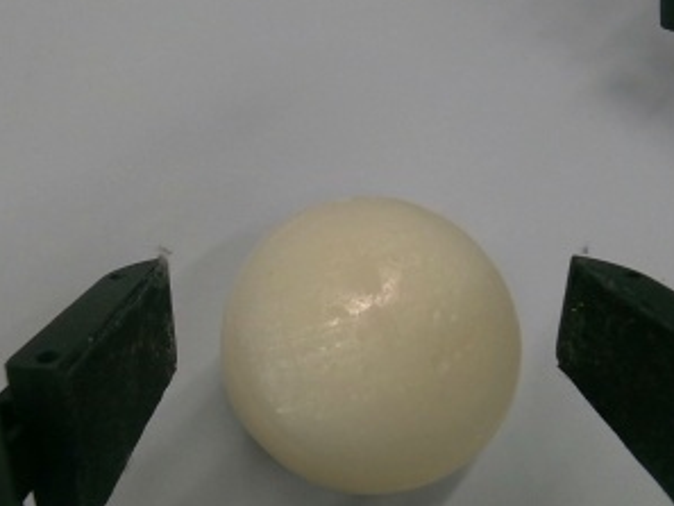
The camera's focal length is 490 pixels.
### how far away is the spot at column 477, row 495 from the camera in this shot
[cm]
Somewhere near 12.1 centimetres.

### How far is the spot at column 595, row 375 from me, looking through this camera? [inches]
Somewhere near 3.5 inches.

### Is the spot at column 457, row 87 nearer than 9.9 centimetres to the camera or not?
No.

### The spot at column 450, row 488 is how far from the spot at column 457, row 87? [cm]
Around 13.9 centimetres, point to point.

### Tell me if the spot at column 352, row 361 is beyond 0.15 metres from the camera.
No.

